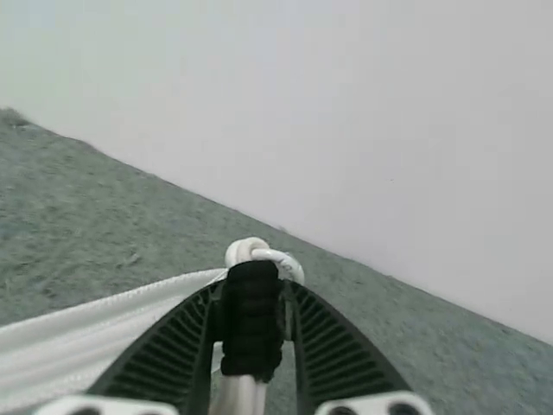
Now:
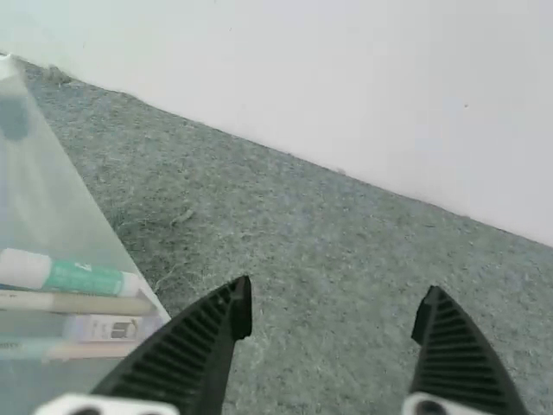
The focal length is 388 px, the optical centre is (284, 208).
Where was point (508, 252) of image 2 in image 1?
[426, 310]
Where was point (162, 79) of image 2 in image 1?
[121, 132]
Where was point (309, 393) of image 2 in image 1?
out of view
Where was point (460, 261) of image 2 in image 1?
[385, 316]
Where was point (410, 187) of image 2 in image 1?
[344, 247]
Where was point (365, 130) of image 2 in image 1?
[306, 193]
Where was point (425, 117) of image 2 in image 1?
[357, 186]
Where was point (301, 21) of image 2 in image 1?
[256, 96]
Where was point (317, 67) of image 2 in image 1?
[267, 136]
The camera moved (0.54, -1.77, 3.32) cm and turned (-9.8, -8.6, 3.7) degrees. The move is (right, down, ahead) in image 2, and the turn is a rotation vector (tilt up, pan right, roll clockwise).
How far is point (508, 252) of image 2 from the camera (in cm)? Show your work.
Match in image 1: (426, 310)
Lens distortion: small
Without the rotation = (426, 310) rotated by (9.8, 8.6, -3.7) degrees = (496, 234)
Parallax in y = 234 - 252 = -18 px
Pixels from centre = 234 - 208 = 26 px
Depth = (focal length * move down - pixels from centre * move ahead) / parallax = (388 * (-1.77) - 26 * 3.32) / (-18) = (-686.76 - 86.32) / (-18) = -773.08 / (-18) = 42.9 cm
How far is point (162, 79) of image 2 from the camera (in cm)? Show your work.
Match in image 1: (121, 132)
Lens distortion: small
Without the rotation = (121, 132) rotated by (9.8, 8.6, -3.7) degrees = (174, 75)
Parallax in x = 174 - 162 = 12 px
Pixels from centre = 174 - 284 = -110 px
Depth = (focal length * move right - pixels from centre * move ahead) / parallax = (388 * 0.54 - (-110) * 3.32) / 12 = (209.52 - (-365.2)) / 12 = 574.72 / 12 = 47.9 cm
